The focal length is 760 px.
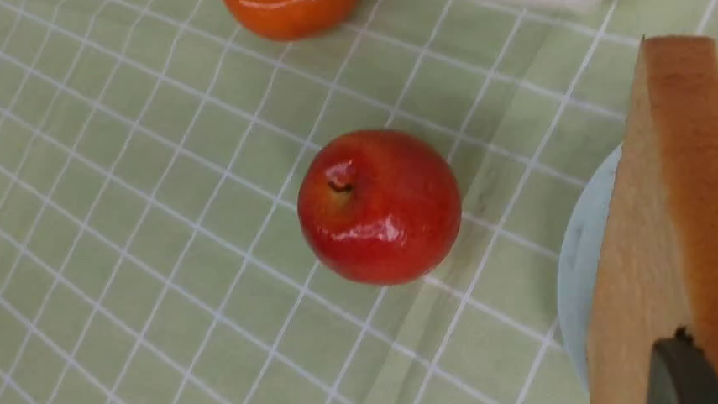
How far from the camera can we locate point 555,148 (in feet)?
1.253

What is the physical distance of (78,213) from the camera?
0.565 meters

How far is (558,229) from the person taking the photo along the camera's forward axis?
14.48 inches

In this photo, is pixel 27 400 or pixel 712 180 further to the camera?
pixel 27 400

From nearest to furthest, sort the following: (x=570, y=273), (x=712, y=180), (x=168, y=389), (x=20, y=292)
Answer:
(x=712, y=180) < (x=570, y=273) < (x=168, y=389) < (x=20, y=292)

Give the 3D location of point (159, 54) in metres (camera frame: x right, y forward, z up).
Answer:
(-0.142, 0.568, 0.106)

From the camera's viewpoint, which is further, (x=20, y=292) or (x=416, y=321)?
(x=20, y=292)

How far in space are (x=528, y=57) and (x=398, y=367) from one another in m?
0.180

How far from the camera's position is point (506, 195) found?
388 millimetres

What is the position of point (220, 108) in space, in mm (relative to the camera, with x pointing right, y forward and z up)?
(-91, 520, 62)

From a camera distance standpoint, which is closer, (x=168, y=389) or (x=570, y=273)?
(x=570, y=273)

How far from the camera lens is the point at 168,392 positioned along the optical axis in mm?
474

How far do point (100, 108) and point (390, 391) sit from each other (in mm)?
328

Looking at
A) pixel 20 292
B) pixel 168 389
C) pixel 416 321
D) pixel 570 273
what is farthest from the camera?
pixel 20 292

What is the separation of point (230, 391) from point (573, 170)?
0.232 metres

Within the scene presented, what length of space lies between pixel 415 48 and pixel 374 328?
0.166m

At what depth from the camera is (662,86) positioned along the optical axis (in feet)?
0.529

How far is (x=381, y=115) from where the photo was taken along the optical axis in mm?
447

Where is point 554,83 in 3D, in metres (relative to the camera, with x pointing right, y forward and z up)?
(0.103, 0.394, 0.063)

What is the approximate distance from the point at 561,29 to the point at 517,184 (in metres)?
0.089

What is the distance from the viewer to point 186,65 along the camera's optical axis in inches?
21.64

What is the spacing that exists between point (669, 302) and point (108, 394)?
439mm

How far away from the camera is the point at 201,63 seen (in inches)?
21.33
